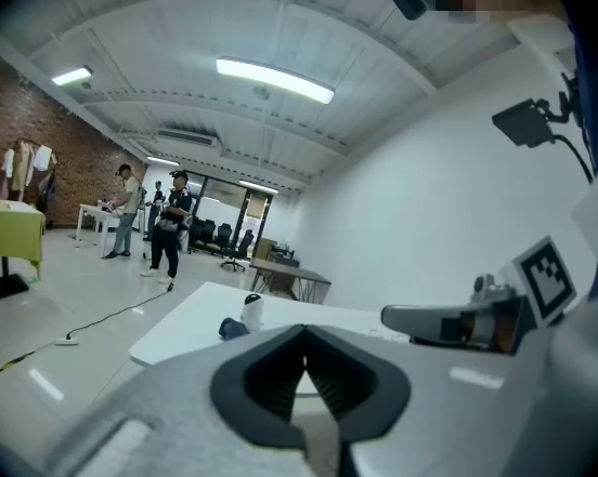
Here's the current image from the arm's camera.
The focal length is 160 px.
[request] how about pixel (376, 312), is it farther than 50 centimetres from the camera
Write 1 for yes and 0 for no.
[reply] 1
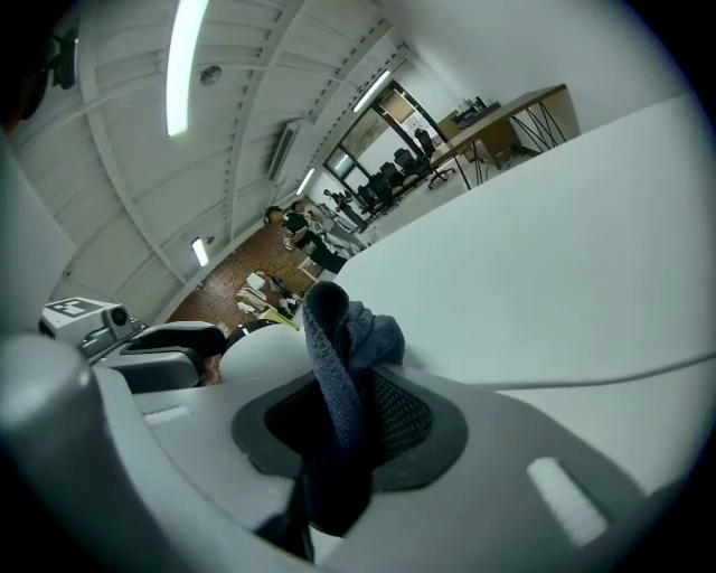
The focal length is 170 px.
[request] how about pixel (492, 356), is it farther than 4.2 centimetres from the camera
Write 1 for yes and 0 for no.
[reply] 1
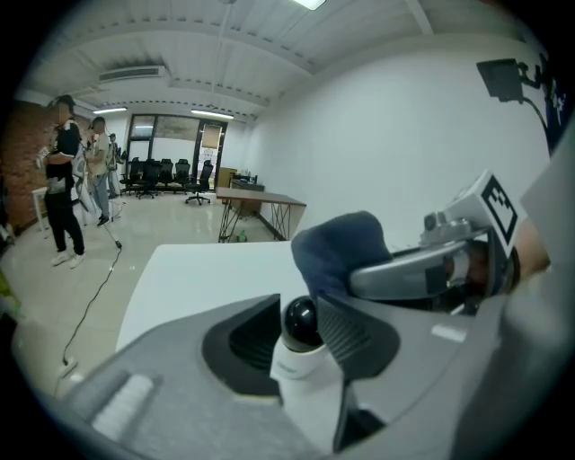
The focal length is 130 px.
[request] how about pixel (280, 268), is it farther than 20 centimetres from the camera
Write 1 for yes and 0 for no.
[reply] 1
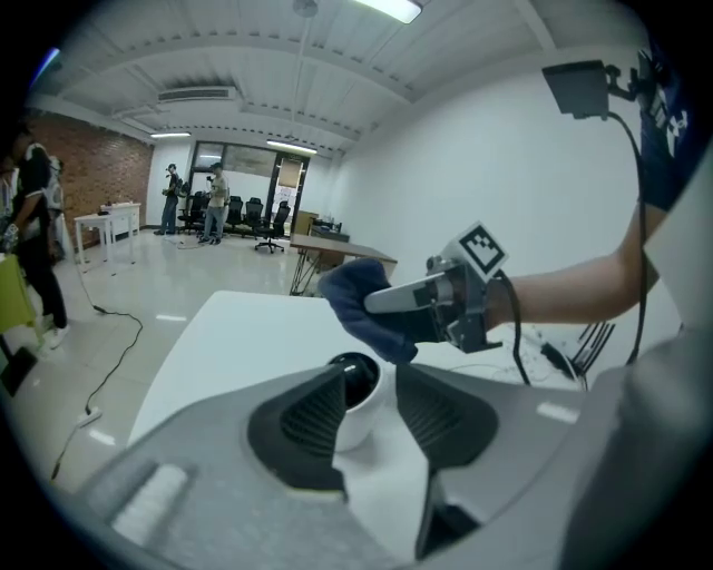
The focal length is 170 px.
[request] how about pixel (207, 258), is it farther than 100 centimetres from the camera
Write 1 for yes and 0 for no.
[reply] 1
